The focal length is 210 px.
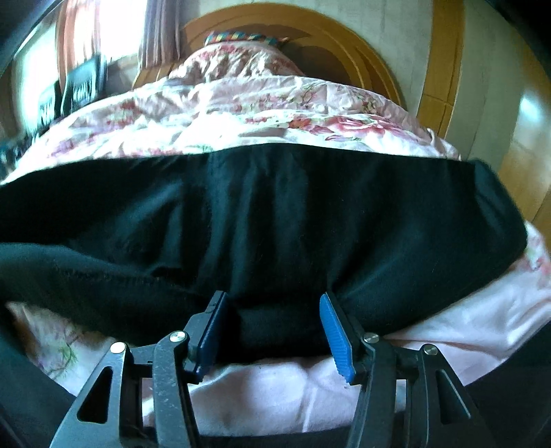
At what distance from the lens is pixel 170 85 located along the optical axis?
2.039 ft

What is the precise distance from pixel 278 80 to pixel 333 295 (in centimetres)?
48.1

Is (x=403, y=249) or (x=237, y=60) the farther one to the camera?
(x=237, y=60)

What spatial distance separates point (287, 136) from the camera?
0.230 m

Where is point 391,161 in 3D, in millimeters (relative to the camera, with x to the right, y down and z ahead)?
(100, -68, 152)

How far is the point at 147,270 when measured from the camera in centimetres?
11.7

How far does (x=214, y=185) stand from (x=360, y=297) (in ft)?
0.410

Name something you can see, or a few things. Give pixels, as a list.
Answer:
- pink floral quilt [262, 110]
- curved wooden headboard [372, 59]

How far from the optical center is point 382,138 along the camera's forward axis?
0.735 feet

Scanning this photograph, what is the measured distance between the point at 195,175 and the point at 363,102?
438 mm

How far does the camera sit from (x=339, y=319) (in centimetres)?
8.7

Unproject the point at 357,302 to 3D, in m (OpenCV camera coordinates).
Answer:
(0.045, 0.033, 0.105)

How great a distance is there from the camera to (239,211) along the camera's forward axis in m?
0.133

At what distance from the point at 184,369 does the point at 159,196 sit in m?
0.129

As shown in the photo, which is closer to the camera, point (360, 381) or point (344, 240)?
point (360, 381)

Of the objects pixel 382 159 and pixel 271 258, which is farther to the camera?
pixel 382 159

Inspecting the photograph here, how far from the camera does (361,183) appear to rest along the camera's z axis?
0.141 meters

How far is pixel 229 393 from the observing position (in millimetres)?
80
